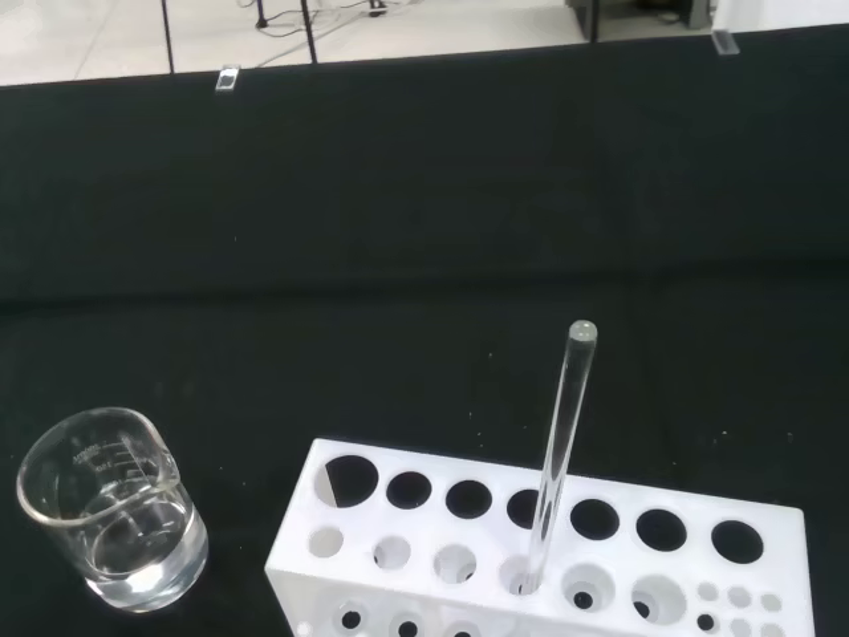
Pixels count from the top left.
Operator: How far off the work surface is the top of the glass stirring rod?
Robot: around 246 mm
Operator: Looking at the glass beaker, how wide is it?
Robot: around 71 mm
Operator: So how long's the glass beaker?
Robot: around 113 mm
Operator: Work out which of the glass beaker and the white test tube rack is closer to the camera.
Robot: the white test tube rack
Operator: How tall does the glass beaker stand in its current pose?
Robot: around 96 mm
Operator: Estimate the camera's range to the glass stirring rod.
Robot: around 223 mm
